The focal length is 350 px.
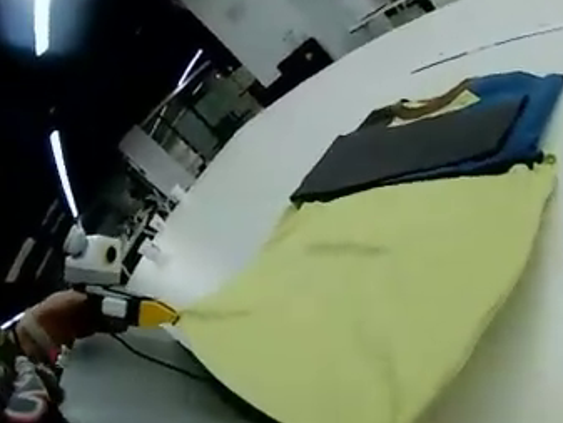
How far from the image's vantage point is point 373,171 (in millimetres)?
362

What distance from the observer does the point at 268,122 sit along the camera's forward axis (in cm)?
137.4

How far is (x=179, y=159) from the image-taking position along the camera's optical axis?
250.63 inches

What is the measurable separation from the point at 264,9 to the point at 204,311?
9.829 ft

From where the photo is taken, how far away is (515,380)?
0.126 m

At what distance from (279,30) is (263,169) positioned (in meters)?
2.473

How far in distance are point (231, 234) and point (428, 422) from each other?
21.08 inches

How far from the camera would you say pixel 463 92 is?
36.0cm

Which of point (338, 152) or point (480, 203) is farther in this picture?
point (338, 152)

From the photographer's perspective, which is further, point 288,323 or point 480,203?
point 288,323

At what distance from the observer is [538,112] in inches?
9.36

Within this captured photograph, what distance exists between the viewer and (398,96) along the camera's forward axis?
536 millimetres

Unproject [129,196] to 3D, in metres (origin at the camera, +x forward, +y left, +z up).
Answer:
(5.846, 2.716, 0.356)

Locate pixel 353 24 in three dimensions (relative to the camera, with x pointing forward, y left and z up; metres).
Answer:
(2.586, -0.470, 1.561)

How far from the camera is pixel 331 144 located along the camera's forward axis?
54.7 centimetres

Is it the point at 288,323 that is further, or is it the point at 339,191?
the point at 339,191

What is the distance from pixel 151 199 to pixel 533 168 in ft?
18.753

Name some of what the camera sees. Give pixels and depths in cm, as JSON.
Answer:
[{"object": "yellow cloth", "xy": [368, 288], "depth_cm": 22.4}]
